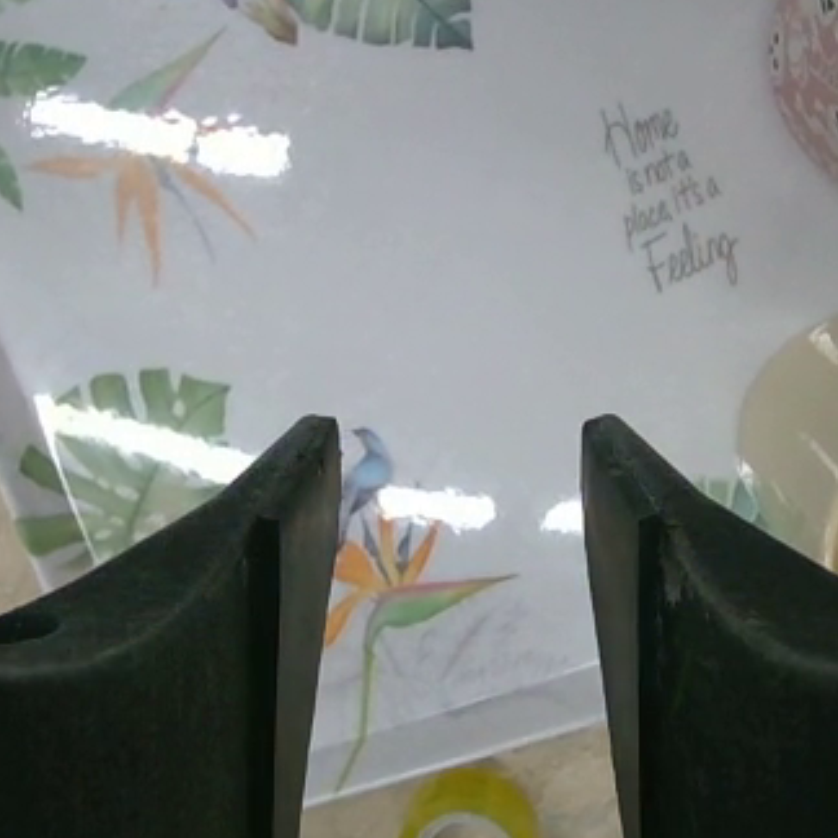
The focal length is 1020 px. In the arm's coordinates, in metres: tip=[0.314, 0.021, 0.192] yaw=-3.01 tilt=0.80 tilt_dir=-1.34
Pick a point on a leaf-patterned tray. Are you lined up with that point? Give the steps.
Leaf-patterned tray: pixel (342, 94)
Going straight down, the gripper lands at: (521, 325)
Gap right in the image ≈ -0.055 m
Gap up in the image ≈ 0.072 m
Image right, in the arm's axes = (cos(yaw), sin(yaw)) = (cos(-3.01), sin(-3.01)) = (-0.991, -0.131)
Image up, in the arm's axes = (-sin(yaw), cos(yaw)) = (0.131, -0.991)
Move = gap right × image right + gap up × image up = -0.055 × (-0.991, -0.131) + 0.072 × (0.131, -0.991) = (0.064, -0.064) m
New position = tip + move = (0.314, 0.021) + (0.064, -0.064) = (0.378, -0.043) m
Distance to move = √(0.064² + (-0.064)²) = 0.091 m
Lined up (within 0.02 m)? 0.091 ≥ 0.02, so no
